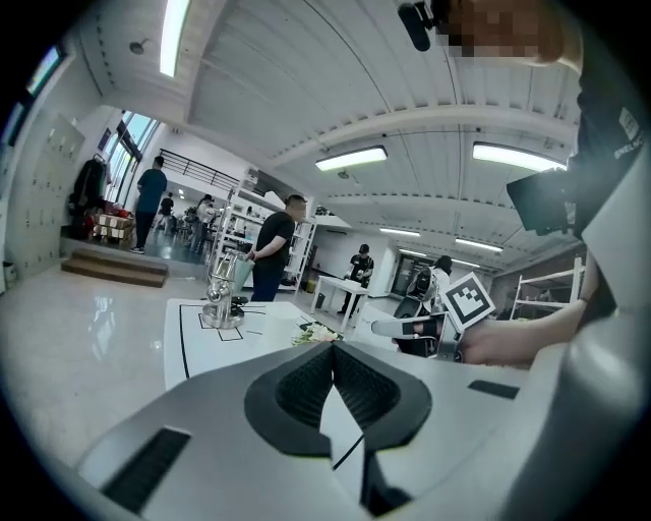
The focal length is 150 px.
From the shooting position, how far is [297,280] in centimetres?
374.3

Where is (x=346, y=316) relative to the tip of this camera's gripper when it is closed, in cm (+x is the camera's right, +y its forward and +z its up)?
(29.1, 223.9, -80.8)

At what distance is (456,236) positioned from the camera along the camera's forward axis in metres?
3.585

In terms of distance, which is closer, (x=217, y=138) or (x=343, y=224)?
(x=217, y=138)

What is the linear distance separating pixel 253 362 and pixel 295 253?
3839mm

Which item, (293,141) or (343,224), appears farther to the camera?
(343,224)

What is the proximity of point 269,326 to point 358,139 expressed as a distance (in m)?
2.534

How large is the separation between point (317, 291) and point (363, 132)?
2.552 m

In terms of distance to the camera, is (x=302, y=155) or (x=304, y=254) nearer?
(x=302, y=155)

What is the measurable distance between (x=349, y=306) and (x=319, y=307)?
43.51 inches

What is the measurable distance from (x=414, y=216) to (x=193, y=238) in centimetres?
569.4

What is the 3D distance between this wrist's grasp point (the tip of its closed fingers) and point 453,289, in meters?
0.194

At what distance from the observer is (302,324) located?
0.649 meters

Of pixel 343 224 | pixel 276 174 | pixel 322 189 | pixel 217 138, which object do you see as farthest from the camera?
pixel 343 224

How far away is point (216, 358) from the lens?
0.960ft

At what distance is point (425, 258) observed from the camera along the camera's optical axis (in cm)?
467.6

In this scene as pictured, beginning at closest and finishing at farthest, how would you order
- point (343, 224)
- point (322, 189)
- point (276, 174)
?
point (276, 174) → point (322, 189) → point (343, 224)

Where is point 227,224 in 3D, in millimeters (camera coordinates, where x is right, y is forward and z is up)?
(-1651, 2236, 635)

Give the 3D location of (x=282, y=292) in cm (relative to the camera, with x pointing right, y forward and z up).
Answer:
(-107.0, 352.2, -70.8)

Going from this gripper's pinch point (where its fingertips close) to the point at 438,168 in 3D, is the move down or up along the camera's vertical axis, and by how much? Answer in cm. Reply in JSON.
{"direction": "up", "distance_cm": 147.2}

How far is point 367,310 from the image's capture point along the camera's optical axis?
1087mm

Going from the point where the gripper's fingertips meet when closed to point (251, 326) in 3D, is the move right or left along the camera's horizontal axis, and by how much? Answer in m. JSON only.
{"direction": "left", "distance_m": 0.284}

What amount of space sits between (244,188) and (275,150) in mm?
1065

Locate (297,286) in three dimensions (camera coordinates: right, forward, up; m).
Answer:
(-0.735, 3.704, -0.584)

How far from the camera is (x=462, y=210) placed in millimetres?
2344

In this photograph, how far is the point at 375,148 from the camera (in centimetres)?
152.9

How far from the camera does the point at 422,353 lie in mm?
207
